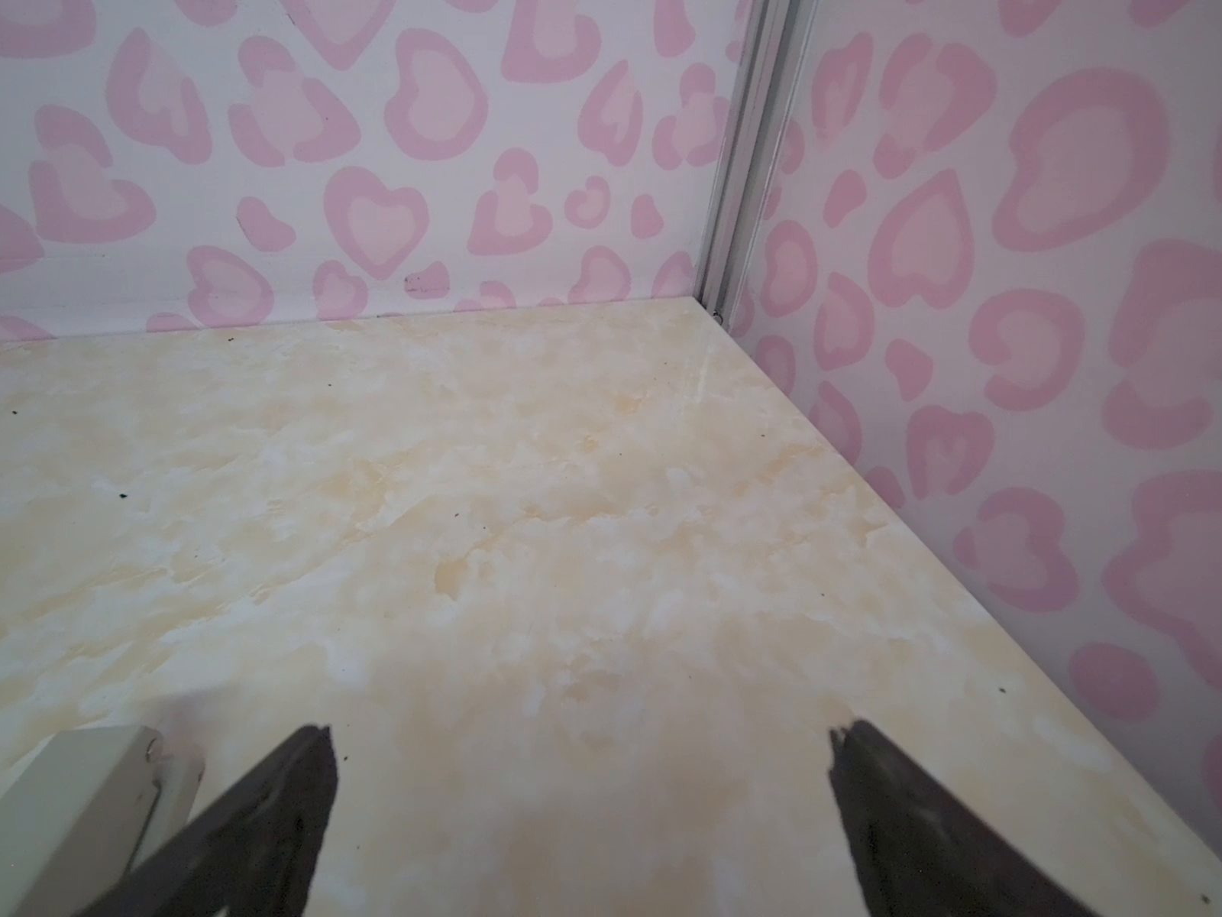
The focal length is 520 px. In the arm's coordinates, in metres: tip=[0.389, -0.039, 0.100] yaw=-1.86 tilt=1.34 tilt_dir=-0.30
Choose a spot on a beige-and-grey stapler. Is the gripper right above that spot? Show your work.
Beige-and-grey stapler: at (67, 792)
Where the gripper would land: (561, 895)
Offset right in the image ≈ -0.133 m
Offset up in the image ≈ 0.013 m
Image right, in the arm's axes = (cos(yaw), sin(yaw)) = (cos(-1.86), sin(-1.86)) = (-0.285, -0.958)
Image up, in the arm's axes = (-sin(yaw), cos(yaw)) = (0.958, -0.285)
Move = offset right × image right + offset up × image up = -0.133 × (-0.285, -0.958) + 0.013 × (0.958, -0.285) = (0.050, 0.124) m
Goal = tip + move = (0.389, -0.039) + (0.050, 0.124) = (0.439, 0.085) m
Length of the move = √(0.050² + 0.124²) = 0.134 m
Lined up (within 0.02 m)? 0.134 ≥ 0.02, so no
